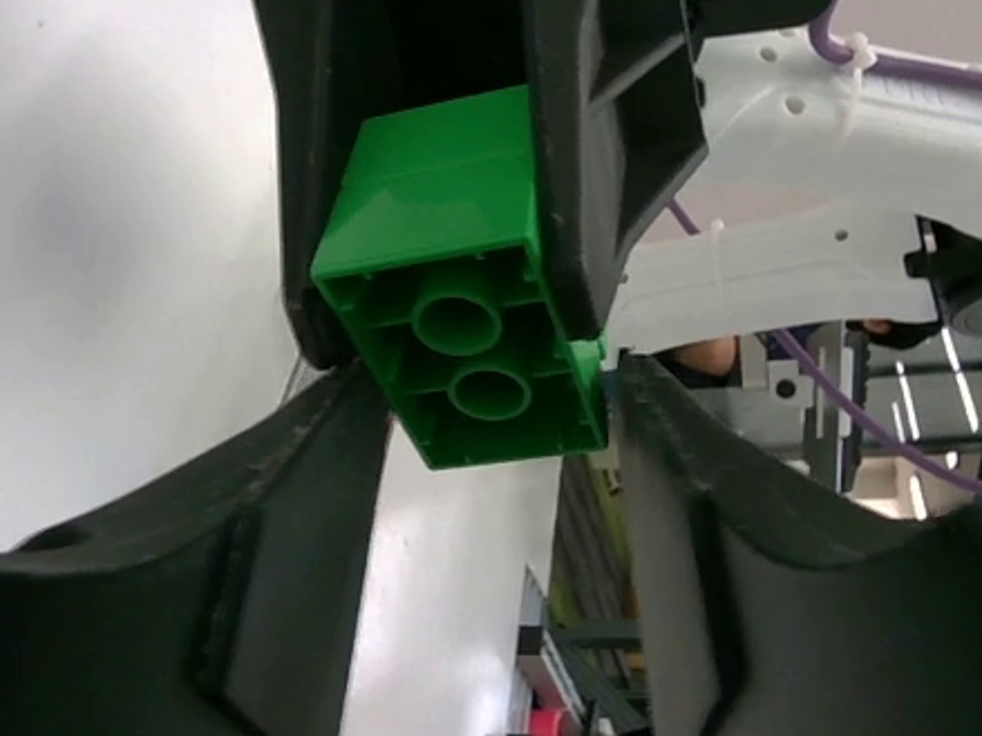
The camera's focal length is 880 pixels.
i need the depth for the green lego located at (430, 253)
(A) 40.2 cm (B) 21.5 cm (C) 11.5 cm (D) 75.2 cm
C

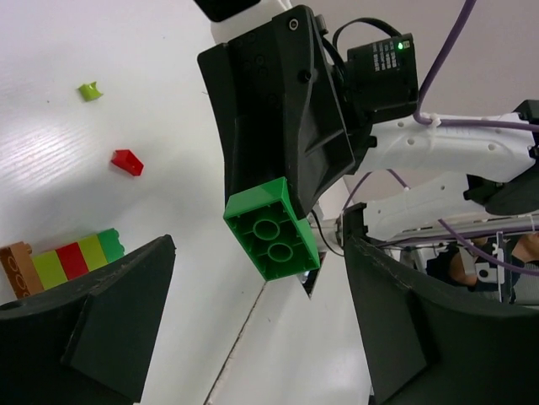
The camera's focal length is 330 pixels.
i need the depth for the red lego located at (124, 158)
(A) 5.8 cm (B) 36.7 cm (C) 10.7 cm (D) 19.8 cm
B

